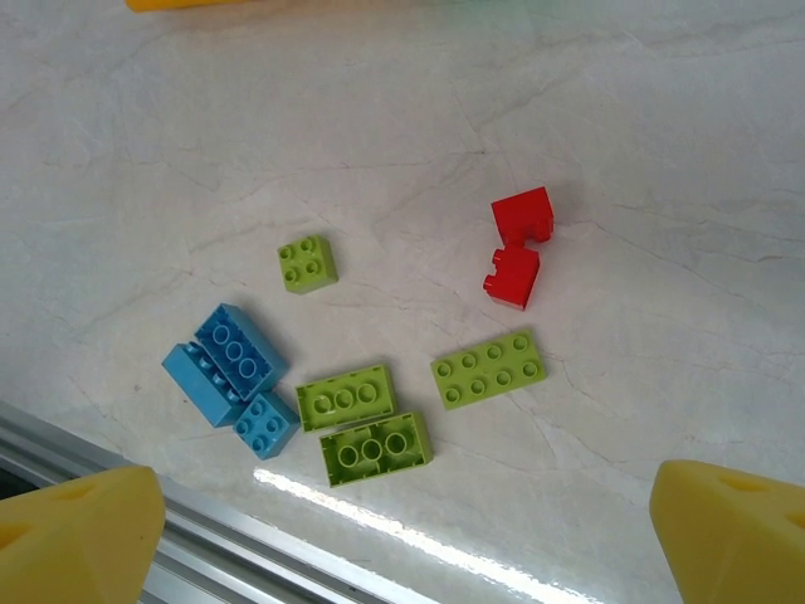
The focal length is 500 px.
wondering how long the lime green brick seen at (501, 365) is 62 millimeters.
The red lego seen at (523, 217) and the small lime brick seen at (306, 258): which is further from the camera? The small lime brick.
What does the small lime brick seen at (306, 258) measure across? 34 millimeters.
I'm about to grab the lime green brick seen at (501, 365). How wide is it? 30 millimeters.
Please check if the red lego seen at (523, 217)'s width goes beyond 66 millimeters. No.
